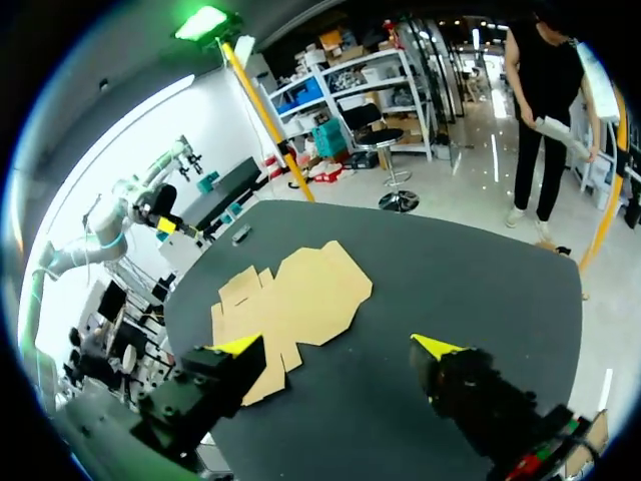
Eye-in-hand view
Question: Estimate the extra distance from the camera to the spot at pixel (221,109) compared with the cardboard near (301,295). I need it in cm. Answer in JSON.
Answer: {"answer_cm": 197.5}

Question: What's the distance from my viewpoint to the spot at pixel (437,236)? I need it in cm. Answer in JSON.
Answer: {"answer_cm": 41.2}

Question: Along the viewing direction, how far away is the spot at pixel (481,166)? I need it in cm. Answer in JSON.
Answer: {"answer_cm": 174.6}

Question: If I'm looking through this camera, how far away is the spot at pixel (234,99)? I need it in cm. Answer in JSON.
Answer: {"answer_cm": 249.5}

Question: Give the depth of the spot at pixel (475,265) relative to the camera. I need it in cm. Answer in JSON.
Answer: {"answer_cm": 33.1}

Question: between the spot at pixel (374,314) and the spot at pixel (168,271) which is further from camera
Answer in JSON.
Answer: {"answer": "spot at pixel (168,271)"}

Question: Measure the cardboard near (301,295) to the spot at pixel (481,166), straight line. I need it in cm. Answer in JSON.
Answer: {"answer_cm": 239.0}

